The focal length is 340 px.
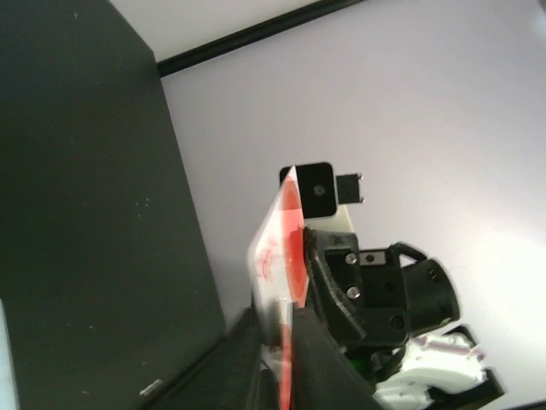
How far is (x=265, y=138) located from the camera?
83.8cm

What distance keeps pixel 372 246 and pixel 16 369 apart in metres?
0.664

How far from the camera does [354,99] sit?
32.09 inches

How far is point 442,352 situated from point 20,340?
428 millimetres

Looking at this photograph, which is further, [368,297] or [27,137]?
[27,137]

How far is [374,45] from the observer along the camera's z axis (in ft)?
2.704

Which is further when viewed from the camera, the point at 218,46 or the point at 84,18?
the point at 218,46

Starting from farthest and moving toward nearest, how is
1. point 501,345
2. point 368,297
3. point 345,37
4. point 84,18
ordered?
point 345,37, point 501,345, point 84,18, point 368,297

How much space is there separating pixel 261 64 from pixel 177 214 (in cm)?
46.7

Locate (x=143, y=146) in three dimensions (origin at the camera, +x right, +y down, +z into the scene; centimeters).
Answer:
(-23.2, -10.9, 59.6)

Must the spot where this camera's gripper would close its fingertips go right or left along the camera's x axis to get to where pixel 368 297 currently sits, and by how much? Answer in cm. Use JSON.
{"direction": "right", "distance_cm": 5.7}

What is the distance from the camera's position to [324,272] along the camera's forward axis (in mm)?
155

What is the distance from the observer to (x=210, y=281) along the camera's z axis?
0.712m

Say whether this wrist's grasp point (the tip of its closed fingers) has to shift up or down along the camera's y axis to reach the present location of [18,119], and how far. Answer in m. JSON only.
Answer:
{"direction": "up", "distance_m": 0.122}

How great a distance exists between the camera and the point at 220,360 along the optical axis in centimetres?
6.2

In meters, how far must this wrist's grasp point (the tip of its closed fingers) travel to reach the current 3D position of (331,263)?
0.108

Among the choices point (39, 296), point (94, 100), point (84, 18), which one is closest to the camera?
point (39, 296)

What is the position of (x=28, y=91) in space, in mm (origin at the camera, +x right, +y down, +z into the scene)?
(-265, -125, 358)

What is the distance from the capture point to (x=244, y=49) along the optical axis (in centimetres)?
87.7

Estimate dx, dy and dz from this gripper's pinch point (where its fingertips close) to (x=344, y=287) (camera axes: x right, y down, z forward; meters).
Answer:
(0.040, 0.013, 0.097)

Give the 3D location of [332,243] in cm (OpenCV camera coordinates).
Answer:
(3.0, 1.9, 17.2)

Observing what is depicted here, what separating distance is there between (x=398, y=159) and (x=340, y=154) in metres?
0.134

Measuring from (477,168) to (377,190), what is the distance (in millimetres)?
227

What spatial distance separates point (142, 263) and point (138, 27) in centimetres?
59.7

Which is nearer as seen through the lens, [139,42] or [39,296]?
[39,296]

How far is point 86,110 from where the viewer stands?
45.5 cm

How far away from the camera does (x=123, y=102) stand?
57.3cm
